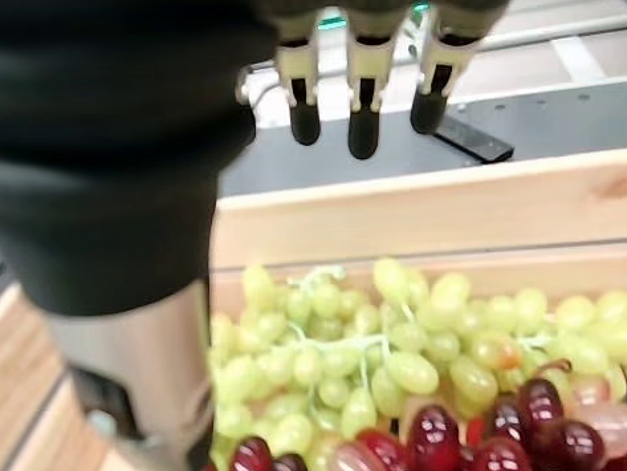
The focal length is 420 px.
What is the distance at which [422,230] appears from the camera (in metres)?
0.244

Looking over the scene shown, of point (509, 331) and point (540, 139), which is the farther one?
point (540, 139)

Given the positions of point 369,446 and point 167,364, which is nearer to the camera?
point 167,364

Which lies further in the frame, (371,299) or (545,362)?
(371,299)

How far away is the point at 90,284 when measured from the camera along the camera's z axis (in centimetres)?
6.0

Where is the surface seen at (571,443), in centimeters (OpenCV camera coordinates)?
(8.6, 6.9, 14.1)

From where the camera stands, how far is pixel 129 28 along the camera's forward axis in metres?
0.045

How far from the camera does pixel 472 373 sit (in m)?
0.201

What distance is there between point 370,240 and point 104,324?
7.84 inches

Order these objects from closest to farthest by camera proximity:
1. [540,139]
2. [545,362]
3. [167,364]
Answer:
1. [167,364]
2. [545,362]
3. [540,139]

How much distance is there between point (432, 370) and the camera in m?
0.195

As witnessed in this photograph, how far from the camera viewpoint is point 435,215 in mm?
238

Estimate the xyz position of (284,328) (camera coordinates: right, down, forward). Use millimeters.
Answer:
(-16, 54, 241)

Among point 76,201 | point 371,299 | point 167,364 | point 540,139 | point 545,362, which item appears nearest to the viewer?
point 76,201

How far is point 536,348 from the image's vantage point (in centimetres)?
21.9

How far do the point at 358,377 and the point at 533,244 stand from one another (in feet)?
0.409

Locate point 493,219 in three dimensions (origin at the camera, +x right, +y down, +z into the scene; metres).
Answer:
(0.100, -0.009, 0.235)

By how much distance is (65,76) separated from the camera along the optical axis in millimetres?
44

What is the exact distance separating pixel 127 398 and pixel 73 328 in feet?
0.052

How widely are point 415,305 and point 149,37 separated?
0.666 feet

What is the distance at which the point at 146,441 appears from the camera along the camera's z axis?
76mm

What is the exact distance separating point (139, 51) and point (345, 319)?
0.210m
